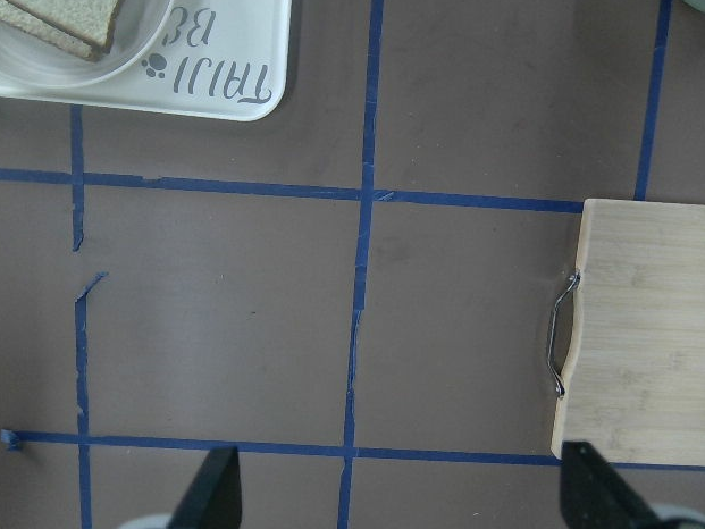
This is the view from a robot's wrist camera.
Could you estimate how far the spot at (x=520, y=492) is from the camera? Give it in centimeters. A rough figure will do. 50 centimeters, roughly.
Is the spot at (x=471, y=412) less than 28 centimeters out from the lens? No
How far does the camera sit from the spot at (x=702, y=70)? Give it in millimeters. The spot at (x=702, y=70) sits about 439 millimeters away.
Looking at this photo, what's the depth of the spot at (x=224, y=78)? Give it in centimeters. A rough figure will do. 44 centimeters.
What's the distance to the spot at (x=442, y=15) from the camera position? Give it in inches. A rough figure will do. Somewhere near 17 inches.
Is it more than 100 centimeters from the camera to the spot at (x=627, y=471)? No
